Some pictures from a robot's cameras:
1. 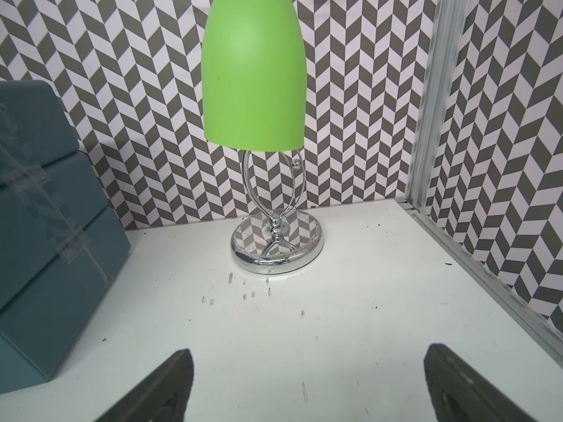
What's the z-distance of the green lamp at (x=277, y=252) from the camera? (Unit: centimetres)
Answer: It's about 33.8 cm away.
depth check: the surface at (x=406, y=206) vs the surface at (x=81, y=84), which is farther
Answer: The surface at (x=406, y=206) is farther.
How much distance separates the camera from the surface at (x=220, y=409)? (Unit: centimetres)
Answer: Close to 18.8 cm.
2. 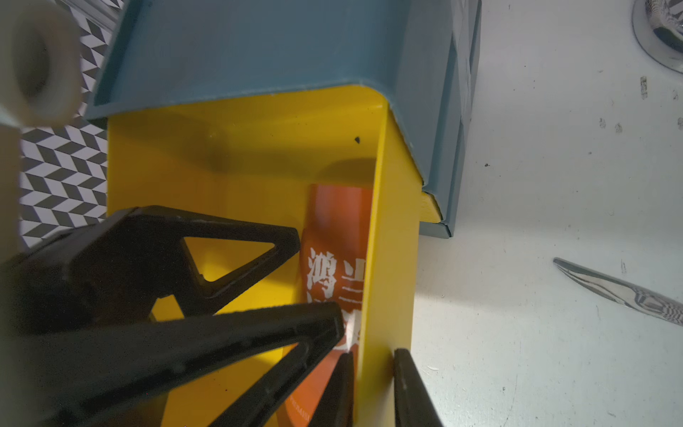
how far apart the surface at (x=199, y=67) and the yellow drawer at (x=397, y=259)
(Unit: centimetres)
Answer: It's about 10.8 cm.
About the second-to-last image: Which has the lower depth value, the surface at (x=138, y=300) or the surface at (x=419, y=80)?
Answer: The surface at (x=138, y=300) is nearer the lens.
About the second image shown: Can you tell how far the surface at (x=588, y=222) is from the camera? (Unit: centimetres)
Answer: It's roughly 24.5 cm from the lens.
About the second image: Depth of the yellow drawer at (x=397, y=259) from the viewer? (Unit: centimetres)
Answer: That's 9.6 cm.
